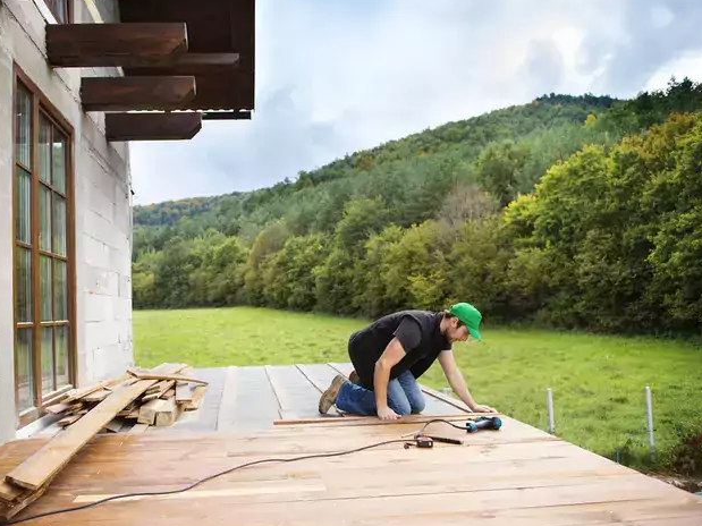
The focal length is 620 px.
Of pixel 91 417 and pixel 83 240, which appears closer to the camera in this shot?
pixel 91 417

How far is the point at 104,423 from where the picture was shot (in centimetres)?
347

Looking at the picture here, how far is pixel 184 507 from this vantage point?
2355 millimetres

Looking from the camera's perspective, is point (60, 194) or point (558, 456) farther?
point (60, 194)

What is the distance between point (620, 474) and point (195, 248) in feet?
129

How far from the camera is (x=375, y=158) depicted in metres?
43.8

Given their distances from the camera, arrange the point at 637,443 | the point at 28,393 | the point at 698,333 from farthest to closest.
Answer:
the point at 698,333
the point at 637,443
the point at 28,393

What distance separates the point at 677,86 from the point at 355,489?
26495 mm

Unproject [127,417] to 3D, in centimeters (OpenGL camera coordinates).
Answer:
(-148, -102, -409)

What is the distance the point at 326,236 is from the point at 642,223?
2062 centimetres

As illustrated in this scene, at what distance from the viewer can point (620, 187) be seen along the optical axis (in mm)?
20752

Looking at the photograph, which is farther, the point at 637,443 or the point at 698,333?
the point at 698,333

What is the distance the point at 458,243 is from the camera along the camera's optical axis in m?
25.9

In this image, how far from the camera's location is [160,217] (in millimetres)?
46469

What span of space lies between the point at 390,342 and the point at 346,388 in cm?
79

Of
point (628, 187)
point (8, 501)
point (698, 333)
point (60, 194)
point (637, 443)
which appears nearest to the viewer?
point (8, 501)

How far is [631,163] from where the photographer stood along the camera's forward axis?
2099cm

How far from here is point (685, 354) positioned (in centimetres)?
1645

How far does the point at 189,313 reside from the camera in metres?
36.5

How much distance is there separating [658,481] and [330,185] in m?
39.2

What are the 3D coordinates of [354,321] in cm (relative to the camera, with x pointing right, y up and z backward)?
(17, -285, -3024)

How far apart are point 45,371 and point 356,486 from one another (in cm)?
269

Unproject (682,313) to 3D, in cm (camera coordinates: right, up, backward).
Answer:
(901, -137, -1686)
